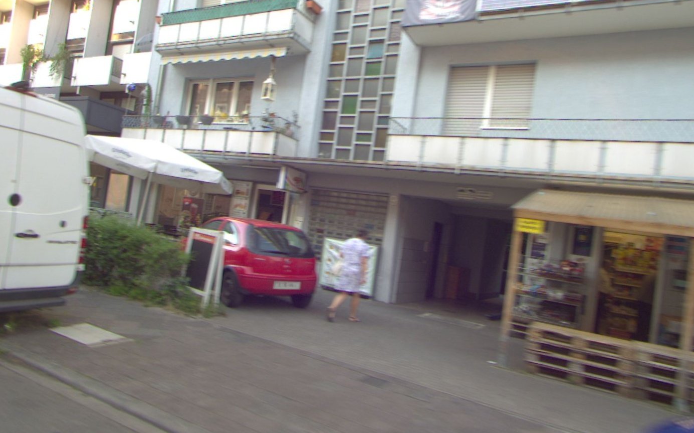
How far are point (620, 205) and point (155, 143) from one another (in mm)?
9363

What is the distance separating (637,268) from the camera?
39.0 ft

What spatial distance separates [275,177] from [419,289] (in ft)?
15.0

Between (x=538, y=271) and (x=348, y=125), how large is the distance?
605 cm

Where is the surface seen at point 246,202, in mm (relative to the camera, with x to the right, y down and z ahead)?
(-2695, -357, 13191)

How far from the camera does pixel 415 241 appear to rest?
12.1 meters

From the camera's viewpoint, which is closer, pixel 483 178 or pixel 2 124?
pixel 2 124

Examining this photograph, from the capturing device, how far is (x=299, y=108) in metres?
12.3

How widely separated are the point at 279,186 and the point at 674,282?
25.8 feet

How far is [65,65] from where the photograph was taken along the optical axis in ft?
83.9

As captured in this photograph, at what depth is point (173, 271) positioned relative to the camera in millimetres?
7426

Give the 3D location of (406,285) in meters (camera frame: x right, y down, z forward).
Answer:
(1.40, 1.57, 11.83)

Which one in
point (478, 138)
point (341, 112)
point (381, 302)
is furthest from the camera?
point (341, 112)

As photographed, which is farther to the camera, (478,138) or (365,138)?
(365,138)

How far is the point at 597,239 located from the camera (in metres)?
9.38

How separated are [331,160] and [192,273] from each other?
424 cm

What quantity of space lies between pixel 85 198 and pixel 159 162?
4553 mm

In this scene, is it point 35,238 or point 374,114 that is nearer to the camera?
point 35,238

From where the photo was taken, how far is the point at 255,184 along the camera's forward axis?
43.5ft

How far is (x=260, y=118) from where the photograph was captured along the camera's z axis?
41.7 feet

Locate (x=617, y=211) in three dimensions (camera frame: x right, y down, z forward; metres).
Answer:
(3.55, -0.05, 6.70)

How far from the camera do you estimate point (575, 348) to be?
636 centimetres

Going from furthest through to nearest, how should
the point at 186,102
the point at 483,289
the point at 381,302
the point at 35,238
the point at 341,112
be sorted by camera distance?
1. the point at 483,289
2. the point at 186,102
3. the point at 341,112
4. the point at 381,302
5. the point at 35,238
